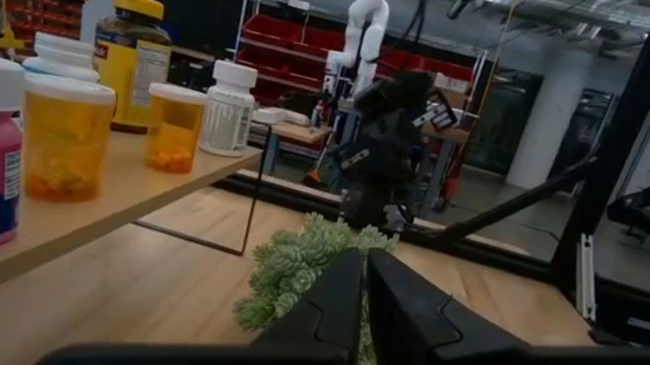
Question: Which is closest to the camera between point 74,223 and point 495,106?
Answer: point 74,223

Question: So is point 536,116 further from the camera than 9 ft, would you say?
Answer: Yes.

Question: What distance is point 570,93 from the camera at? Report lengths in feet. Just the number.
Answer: 17.5

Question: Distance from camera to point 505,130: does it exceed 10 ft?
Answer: Yes.

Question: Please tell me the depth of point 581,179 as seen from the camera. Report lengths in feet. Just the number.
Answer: 2.3

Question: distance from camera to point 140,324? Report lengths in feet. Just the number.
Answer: 1.2

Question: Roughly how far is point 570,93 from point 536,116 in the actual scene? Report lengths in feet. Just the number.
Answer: 1.7

